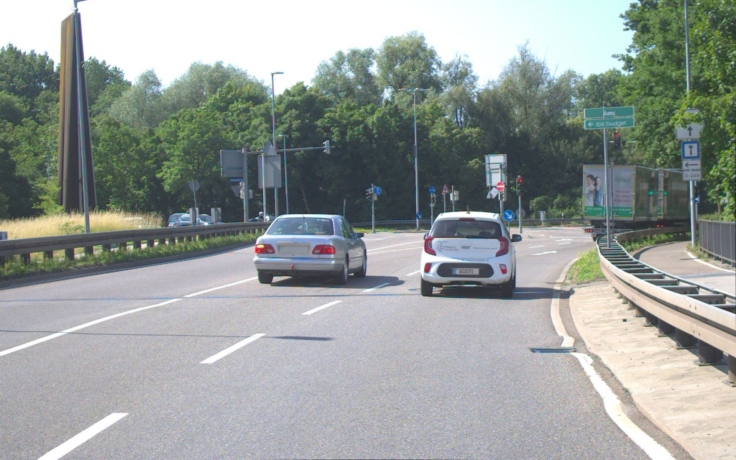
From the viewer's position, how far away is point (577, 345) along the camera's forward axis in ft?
47.8

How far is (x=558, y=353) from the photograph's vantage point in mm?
14018

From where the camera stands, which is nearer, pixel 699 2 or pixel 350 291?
pixel 350 291

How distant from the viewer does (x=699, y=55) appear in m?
47.5

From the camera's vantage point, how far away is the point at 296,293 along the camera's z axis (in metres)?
23.2

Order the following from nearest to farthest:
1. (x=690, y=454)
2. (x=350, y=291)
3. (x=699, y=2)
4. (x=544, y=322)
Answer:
1. (x=690, y=454)
2. (x=544, y=322)
3. (x=350, y=291)
4. (x=699, y=2)

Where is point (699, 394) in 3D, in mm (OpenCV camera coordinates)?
(2557, 1286, 10059)

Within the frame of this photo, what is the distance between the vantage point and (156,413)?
9536 millimetres

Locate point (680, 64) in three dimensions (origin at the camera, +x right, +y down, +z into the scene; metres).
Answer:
(11.61, -5.90, 48.39)

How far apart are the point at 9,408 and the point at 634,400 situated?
476 centimetres

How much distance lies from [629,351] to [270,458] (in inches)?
253

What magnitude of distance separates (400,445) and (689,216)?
66478 millimetres

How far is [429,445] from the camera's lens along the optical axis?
8.42 meters

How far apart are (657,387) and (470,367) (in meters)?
2.44

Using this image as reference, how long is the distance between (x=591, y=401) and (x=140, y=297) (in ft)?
41.1

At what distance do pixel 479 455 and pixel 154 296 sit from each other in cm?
1451

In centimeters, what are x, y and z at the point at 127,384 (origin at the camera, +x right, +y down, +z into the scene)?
(-201, 134, 1113)

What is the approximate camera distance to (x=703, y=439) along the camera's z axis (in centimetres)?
833

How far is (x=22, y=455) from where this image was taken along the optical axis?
8.00 meters

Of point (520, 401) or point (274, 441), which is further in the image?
point (520, 401)

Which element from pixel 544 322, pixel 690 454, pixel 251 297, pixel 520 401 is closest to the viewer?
pixel 690 454

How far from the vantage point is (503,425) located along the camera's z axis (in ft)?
30.7

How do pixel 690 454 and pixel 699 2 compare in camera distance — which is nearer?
pixel 690 454
